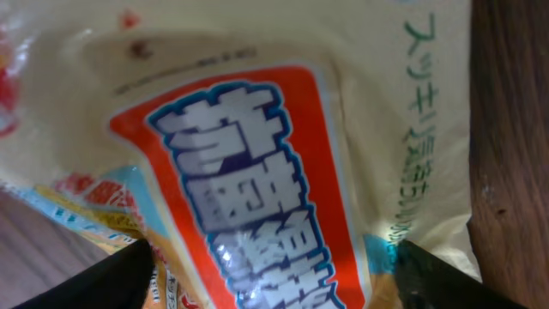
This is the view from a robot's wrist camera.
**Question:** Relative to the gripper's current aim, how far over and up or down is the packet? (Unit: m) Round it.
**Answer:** Go 0.03 meters left and 0.05 meters up.

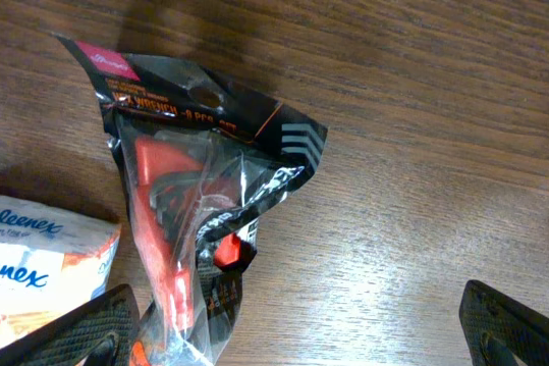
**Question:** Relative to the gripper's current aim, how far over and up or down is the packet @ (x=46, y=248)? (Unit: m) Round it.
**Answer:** Go 0.09 meters left and 0.00 meters up.

